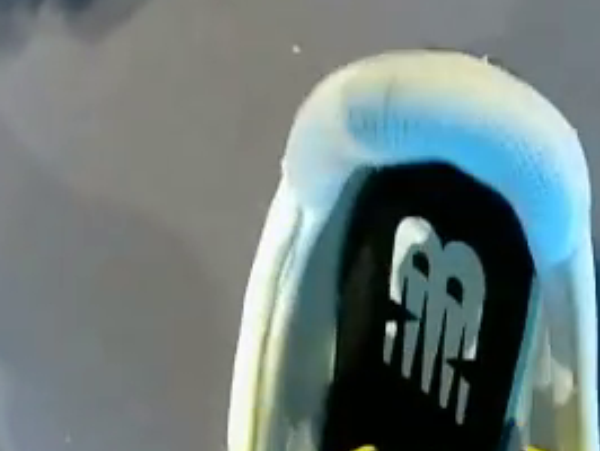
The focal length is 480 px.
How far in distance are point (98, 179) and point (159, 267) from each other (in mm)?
55

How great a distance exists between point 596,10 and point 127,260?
0.226m

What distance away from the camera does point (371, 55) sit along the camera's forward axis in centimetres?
17.8

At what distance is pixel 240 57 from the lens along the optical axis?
194 millimetres

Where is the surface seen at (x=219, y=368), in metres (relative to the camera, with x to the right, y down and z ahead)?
(-0.036, 0.058, 0.193)

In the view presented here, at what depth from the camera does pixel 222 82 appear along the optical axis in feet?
0.642

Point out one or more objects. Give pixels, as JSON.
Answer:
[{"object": "shoe", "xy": [431, 138]}, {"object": "black insole", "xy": [431, 314]}]

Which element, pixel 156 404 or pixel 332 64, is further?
pixel 156 404

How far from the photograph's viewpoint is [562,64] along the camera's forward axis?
15.6 cm

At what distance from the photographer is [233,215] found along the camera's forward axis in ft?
0.630

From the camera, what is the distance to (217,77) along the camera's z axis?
7.74 inches

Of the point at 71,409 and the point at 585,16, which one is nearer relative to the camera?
the point at 585,16

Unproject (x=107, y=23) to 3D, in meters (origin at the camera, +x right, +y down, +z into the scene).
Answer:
(-0.107, -0.103, 0.218)

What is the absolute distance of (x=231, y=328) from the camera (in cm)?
19.2

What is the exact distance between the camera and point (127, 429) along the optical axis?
8.24 inches

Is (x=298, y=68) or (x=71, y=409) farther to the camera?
(x=71, y=409)

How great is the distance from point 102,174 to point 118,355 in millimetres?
82

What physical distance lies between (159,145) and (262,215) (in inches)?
2.38
